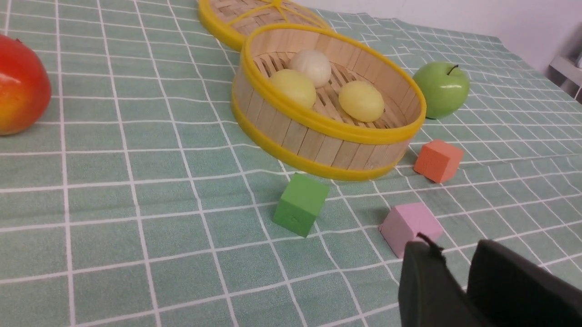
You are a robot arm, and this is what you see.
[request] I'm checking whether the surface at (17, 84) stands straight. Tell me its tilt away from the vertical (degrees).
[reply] 41 deg
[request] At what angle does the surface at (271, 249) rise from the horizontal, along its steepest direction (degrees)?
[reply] 0 deg
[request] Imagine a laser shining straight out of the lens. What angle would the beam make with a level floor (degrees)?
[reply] 38 deg
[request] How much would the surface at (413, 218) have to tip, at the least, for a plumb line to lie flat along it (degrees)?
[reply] 88 deg
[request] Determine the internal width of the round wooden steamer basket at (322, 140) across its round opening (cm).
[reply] 20.7 cm
